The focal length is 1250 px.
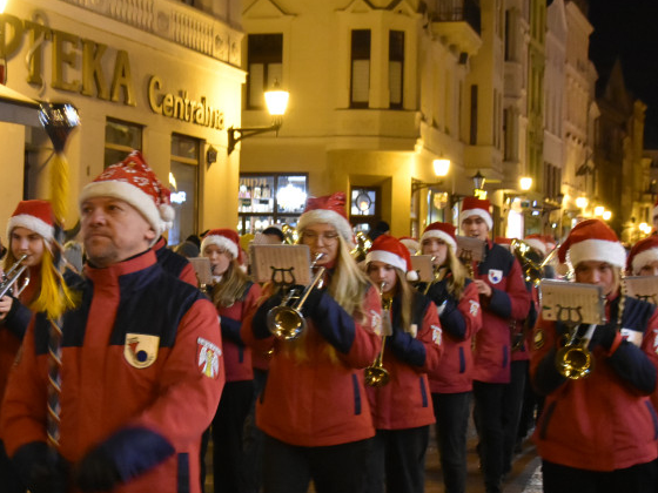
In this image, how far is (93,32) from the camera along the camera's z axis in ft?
64.5

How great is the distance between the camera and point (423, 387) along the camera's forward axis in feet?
25.4

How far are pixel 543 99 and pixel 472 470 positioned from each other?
51.2 metres

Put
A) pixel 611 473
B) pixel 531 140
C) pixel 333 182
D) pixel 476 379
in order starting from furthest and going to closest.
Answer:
pixel 531 140 > pixel 333 182 > pixel 476 379 > pixel 611 473

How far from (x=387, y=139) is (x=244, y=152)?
3849mm

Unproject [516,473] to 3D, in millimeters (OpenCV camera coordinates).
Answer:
(1785, 2171, 11979)

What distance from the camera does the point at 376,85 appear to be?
32902 mm

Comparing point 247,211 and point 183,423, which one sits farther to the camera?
point 247,211

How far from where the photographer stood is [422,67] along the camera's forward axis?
34600 millimetres

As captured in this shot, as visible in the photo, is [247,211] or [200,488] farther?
[247,211]

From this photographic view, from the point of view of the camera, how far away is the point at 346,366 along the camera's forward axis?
20.0 ft

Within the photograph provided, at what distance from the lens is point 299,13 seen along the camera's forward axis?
3308cm

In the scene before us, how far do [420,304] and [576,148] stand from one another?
70572mm

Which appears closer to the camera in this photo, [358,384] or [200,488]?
[200,488]

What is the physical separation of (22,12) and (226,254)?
344 inches

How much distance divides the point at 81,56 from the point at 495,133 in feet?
92.5

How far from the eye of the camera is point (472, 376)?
32.3 ft

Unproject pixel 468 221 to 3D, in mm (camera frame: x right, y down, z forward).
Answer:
(1289, -232, 11739)

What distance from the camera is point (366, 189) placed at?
3443 centimetres

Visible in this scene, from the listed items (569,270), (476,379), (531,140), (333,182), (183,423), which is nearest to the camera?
(183,423)

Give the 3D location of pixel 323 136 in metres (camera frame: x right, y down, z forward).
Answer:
(-0.15, -2.88, 32.99)

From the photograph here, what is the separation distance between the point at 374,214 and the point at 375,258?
88.6 feet

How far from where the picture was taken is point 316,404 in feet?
19.7
